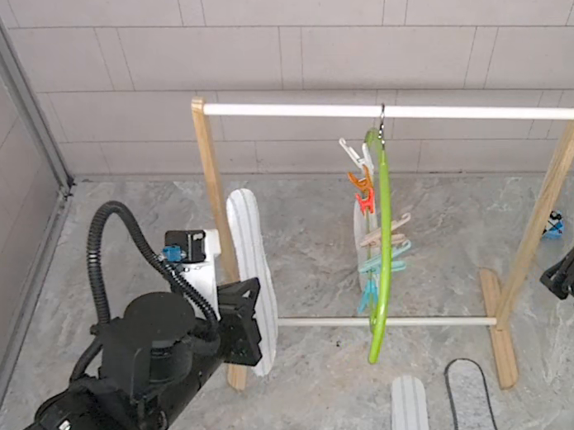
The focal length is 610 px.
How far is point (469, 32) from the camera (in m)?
1.029
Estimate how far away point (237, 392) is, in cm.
92.7
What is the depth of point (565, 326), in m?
1.011
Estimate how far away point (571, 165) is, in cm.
71.6
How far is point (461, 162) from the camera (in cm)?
124.8
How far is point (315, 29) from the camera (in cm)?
101.8
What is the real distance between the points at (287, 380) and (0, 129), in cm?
66.3
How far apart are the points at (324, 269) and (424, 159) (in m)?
0.340
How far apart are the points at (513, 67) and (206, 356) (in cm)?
78.8
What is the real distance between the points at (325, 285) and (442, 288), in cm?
20.3
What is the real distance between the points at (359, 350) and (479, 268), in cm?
27.3
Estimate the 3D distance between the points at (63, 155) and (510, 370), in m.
0.929
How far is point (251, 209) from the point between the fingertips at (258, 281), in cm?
8.4
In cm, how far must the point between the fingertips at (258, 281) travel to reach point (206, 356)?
13.8
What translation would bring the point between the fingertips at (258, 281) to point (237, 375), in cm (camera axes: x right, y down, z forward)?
-6.3, 16.8, 25.8
